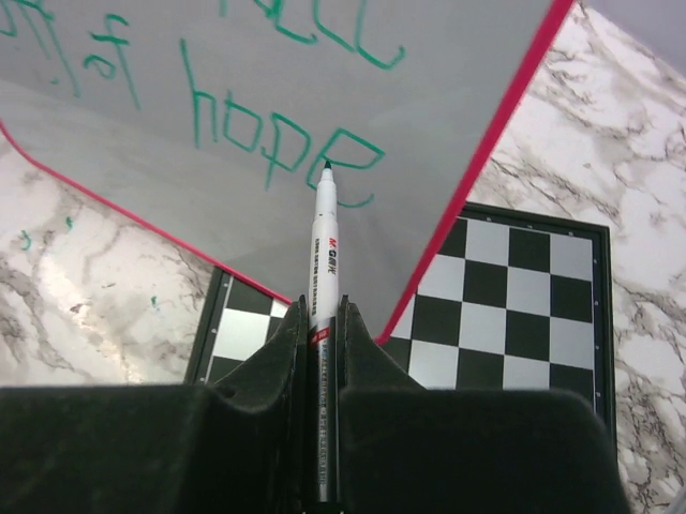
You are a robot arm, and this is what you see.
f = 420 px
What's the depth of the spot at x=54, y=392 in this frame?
3.4 cm.

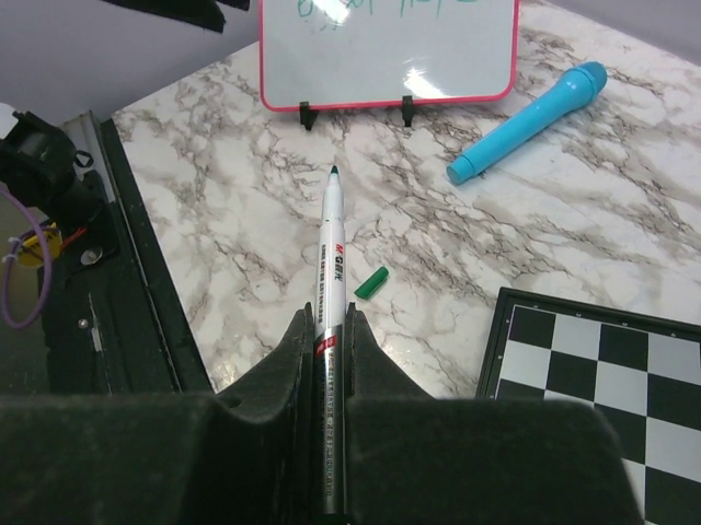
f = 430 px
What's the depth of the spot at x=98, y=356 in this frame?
47.0 cm.

